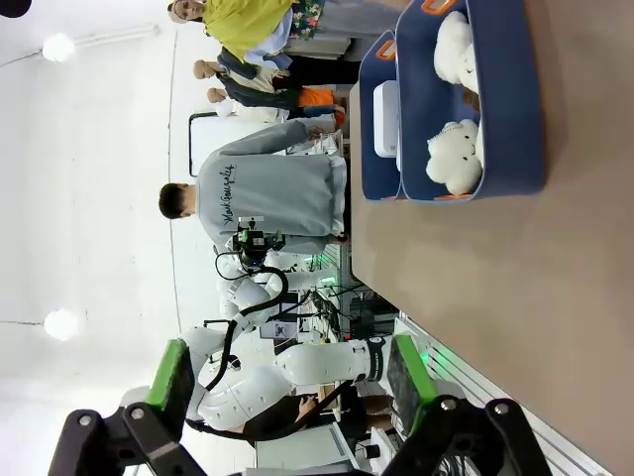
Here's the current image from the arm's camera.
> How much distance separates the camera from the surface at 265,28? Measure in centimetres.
Around 175.1 centimetres
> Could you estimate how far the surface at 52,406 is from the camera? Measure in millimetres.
Around 4350 millimetres
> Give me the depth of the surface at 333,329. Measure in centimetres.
Around 231.1 centimetres
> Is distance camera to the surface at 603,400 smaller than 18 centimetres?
No
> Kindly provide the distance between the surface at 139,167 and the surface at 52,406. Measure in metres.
Around 4.236 metres
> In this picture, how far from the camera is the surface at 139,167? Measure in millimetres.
Around 4460 millimetres
